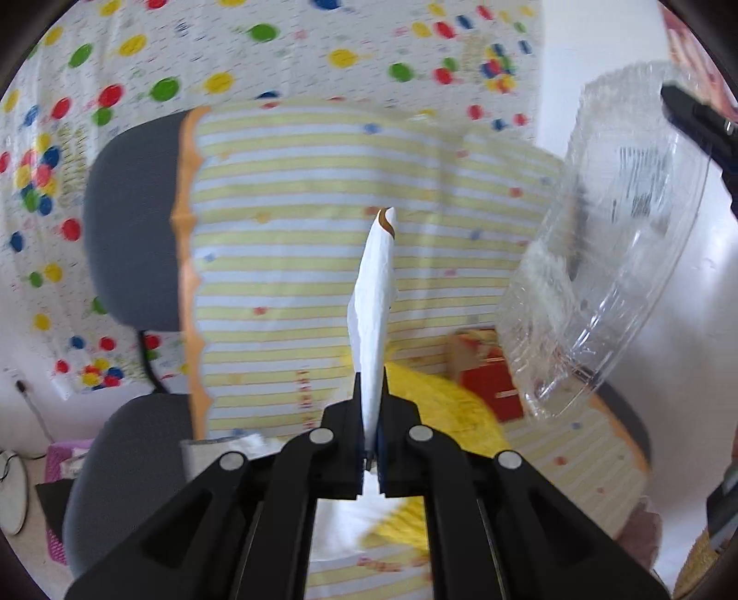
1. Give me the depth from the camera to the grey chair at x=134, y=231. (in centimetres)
~22.6 cm
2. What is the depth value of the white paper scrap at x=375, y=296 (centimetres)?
~10.8 cm
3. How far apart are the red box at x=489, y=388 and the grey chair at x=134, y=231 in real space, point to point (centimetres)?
~44.6 cm
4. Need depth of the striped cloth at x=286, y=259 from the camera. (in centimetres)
~27.1 cm
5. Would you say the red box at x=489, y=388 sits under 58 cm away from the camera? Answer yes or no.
Yes
